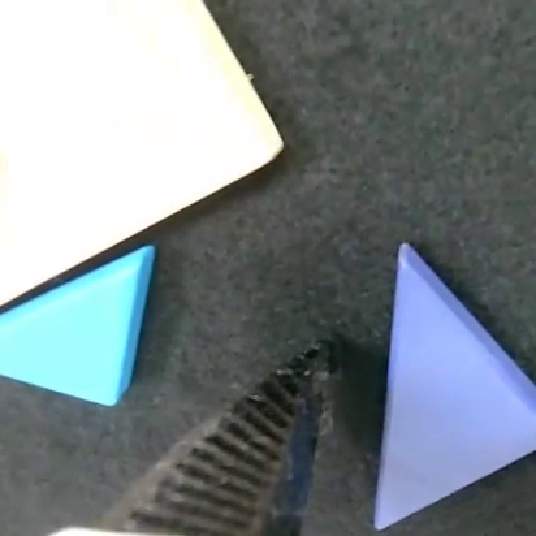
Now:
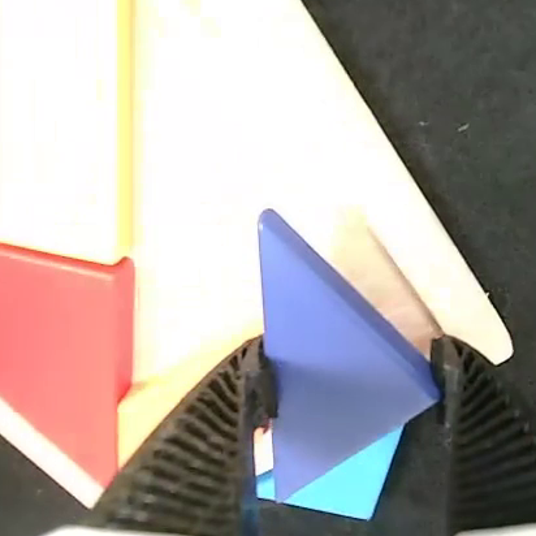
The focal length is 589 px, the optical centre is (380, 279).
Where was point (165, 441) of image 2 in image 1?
on the gripper
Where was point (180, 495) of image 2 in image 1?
on the gripper
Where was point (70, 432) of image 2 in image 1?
out of view
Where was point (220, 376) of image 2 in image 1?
on the gripper
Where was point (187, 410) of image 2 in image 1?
on the gripper
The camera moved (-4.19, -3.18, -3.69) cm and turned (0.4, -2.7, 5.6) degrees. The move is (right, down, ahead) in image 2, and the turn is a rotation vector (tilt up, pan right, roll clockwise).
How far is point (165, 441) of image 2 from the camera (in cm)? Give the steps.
Match in image 1: it moves with the camera, so can't triangulate
Depth by eye ≈ 9.7 cm
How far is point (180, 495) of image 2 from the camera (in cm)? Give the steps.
Match in image 1: it moves with the camera, so can't triangulate
Depth by eye ≈ 8.7 cm
